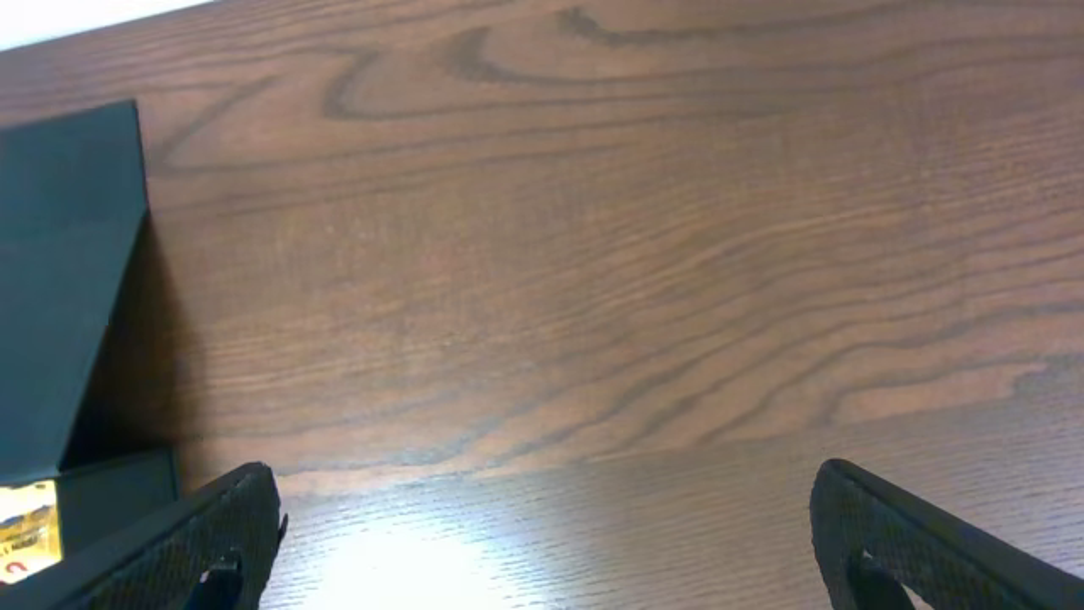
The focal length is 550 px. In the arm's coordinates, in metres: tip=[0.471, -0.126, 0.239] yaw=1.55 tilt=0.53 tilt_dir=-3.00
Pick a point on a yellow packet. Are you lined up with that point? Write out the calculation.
Yellow packet: pixel (31, 553)
Spot straight below the gripper: (576, 395)
Offset right in the image ~ -0.283 m
Offset up in the image ~ -0.079 m
Image right, in the arm's axes = (cos(yaw), sin(yaw)) = (cos(1.55), sin(1.55)) = (0.021, 1.000)
Image up, in the arm's axes = (-sin(yaw), cos(yaw)) = (-1.000, 0.021)
Move = offset right * image right + offset up * image up = -0.283 * (0.021, 1.000) + (-0.079) * (-1.000, 0.021) = (0.073, -0.285) m
New position = tip + move = (0.471, -0.126) + (0.073, -0.285) = (0.544, -0.411) m
Length of the move = sqrt(0.073**2 + (-0.285)**2) = 0.294 m
Lined up (within 0.02 m)? 0.294 >= 0.02, so no
